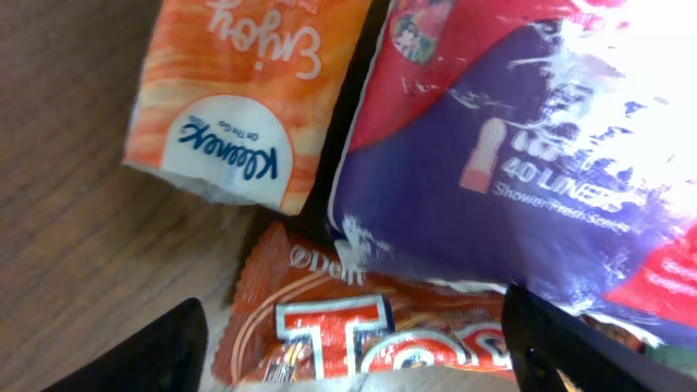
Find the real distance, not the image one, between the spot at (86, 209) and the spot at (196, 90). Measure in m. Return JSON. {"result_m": 0.061}
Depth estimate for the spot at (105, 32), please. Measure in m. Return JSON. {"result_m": 0.109}
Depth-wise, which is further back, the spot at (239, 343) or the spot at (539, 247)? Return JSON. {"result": "spot at (239, 343)"}
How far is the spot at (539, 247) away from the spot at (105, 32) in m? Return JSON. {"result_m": 0.139}
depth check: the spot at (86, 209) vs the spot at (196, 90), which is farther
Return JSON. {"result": "spot at (86, 209)"}
